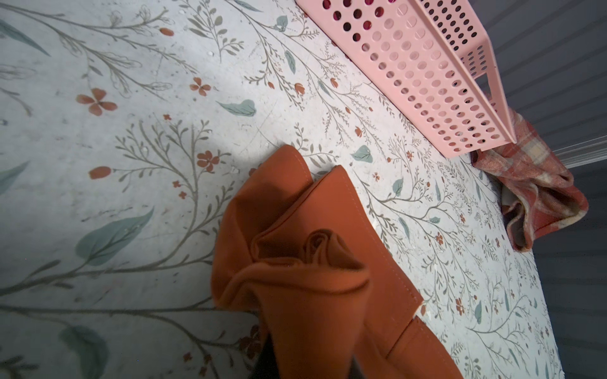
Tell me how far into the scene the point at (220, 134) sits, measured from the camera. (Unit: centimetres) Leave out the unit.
14.1
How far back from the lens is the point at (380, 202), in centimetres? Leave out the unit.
21.9
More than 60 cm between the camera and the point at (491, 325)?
Nope.
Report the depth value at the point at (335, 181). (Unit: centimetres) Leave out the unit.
18.0
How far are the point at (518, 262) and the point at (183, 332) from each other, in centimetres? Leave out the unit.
56.9
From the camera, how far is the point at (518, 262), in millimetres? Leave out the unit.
409
